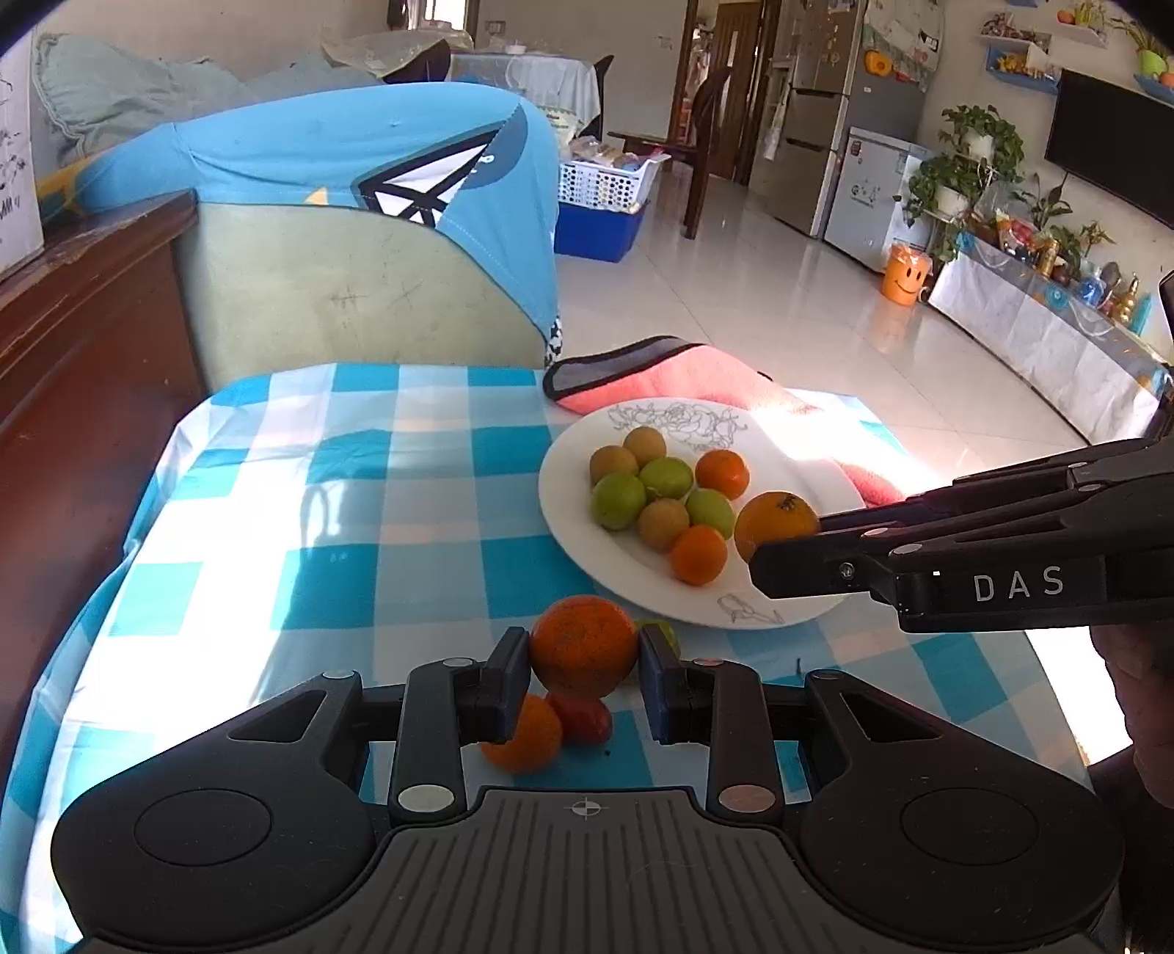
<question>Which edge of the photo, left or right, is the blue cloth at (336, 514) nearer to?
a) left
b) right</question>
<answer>a</answer>
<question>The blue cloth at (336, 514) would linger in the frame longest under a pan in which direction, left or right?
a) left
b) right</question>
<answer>a</answer>
